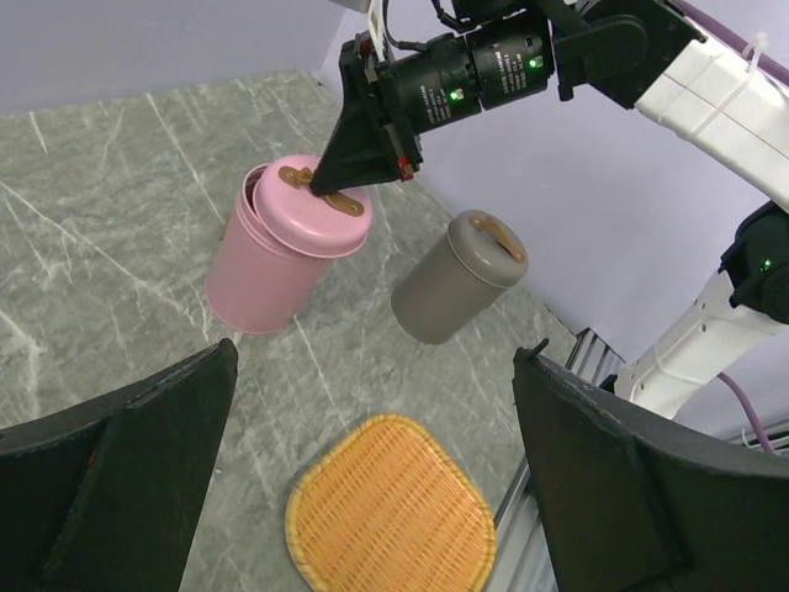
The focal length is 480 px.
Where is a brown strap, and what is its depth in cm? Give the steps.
Position in the image: (491, 225)
Edge pixels: (477, 216), (524, 253)
Span in pixels = √((524 − 477)² + (253 − 216)²) = 60 px
Physical span ≈ 7.5 cm
Distance from the camera = focal length × physical span / span in pixels = 480 × 7.5 / 60 = 60.0 cm
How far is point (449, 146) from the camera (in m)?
0.868
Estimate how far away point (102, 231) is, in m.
0.507
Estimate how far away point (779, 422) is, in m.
0.777
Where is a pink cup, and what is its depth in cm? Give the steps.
Position in the image: (286, 234)
Edge pixels: (231, 212), (322, 276)
Span in pixels = √((322 − 231)² + (276 − 212)²) = 111 px
Physical span ≈ 10.3 cm
Distance from the camera = focal length × physical span / span in pixels = 480 × 10.3 / 111 = 44.5 cm
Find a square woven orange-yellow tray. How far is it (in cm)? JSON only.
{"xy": [385, 517], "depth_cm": 48.1}
